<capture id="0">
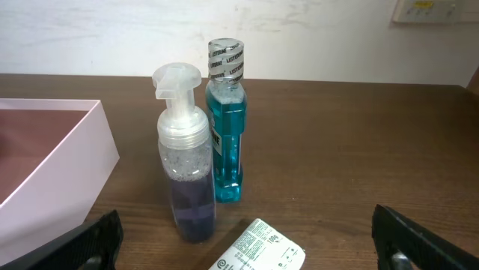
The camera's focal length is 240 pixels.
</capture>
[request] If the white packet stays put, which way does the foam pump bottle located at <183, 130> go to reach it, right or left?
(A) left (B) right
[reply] B
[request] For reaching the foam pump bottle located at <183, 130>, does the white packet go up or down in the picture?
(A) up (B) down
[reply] A
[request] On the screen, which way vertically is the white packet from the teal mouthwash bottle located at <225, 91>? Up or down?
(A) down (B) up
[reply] A
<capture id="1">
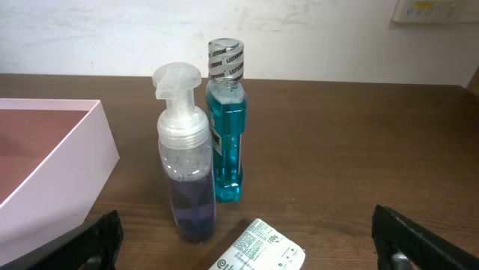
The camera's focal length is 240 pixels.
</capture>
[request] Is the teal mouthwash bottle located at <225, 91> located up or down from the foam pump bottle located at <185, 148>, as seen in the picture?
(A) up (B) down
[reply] A
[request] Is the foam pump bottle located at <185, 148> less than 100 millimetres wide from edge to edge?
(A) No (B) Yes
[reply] B
